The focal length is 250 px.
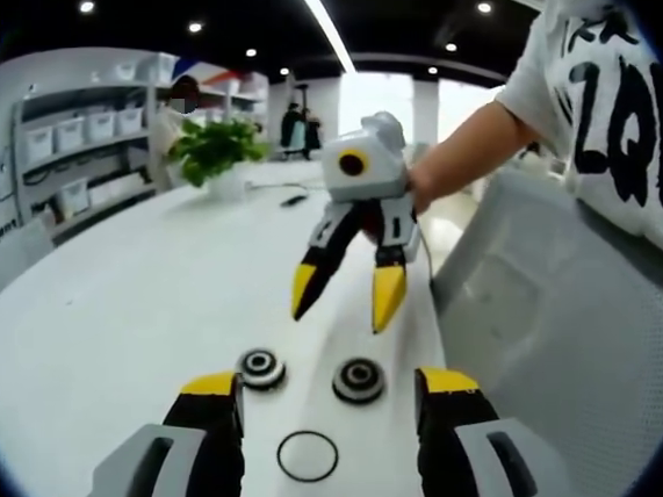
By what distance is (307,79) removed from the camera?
4.18 meters

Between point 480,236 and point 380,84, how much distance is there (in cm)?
493.3

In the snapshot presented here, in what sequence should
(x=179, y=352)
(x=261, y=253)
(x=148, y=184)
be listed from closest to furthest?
(x=179, y=352) < (x=261, y=253) < (x=148, y=184)

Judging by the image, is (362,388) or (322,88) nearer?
(362,388)

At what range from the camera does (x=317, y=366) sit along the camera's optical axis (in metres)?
0.21

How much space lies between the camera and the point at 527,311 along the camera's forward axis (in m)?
0.18

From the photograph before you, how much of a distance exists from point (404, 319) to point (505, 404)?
0.15 metres

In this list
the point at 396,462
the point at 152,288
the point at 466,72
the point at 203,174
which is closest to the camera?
the point at 396,462

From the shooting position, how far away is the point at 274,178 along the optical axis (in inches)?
44.33

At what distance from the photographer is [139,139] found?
187.1 cm

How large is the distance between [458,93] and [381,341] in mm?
5102

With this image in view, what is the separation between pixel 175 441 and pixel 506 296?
0.29m

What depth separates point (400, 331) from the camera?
251mm

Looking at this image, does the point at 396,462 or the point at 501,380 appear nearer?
the point at 396,462

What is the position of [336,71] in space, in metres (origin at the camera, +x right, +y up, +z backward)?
(0.115, 3.545, -4.028)

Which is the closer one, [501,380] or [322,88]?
[501,380]

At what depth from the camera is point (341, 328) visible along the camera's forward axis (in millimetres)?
258

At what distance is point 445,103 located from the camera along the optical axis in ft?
12.26

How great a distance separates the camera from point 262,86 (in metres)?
3.69

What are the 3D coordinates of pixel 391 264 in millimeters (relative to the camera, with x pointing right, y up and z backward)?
(46, -12, -185)

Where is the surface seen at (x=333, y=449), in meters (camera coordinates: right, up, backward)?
(0.003, -0.145, -0.135)

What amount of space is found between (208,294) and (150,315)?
9.2cm

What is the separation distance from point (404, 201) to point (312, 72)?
5274 millimetres
